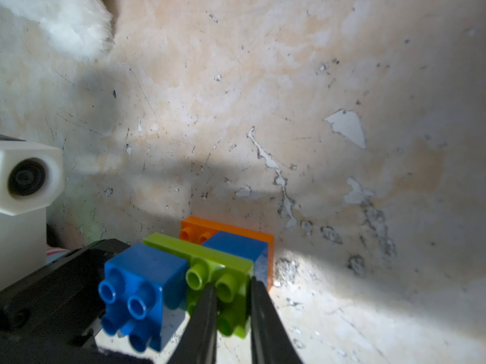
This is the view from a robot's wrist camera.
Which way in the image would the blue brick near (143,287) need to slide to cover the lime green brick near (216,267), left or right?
right
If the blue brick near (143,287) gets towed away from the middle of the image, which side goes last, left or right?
right
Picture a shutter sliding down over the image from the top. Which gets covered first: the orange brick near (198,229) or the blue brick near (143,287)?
the orange brick
